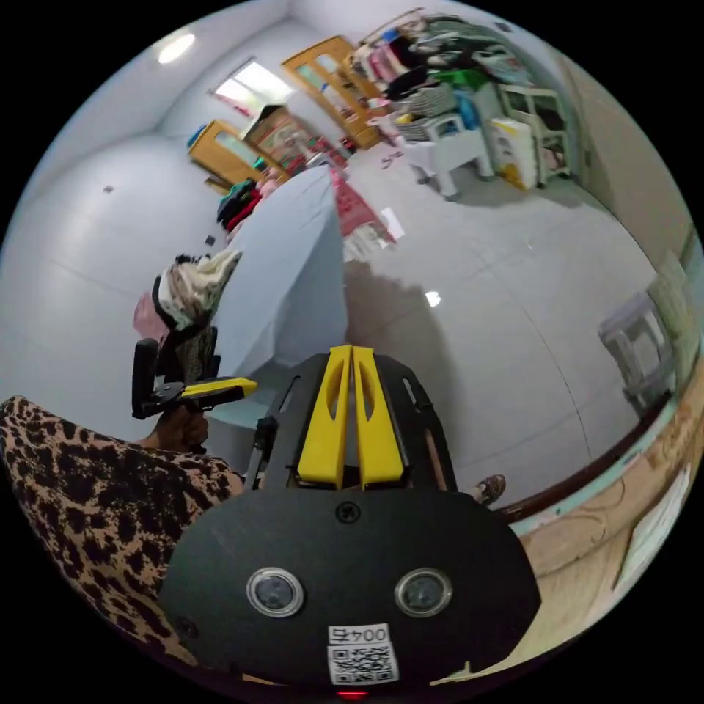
The spot at 424,272 is how far from the camera (millimetres)? Just the number.
1294
The spot at 449,419 is how far from the camera (millimetres)? Just the number.
1010
The spot at 215,248 is how far from the camera (millimetres)? Just the number.
1767
The spot at 452,444 is how far from the camera (millimetres)? Just the number.
961
The spot at 199,292 is how far from the camera (millimetres)? Just the number.
885
The spot at 501,273 is how far from the camera (millimetres)? Just the number.
997
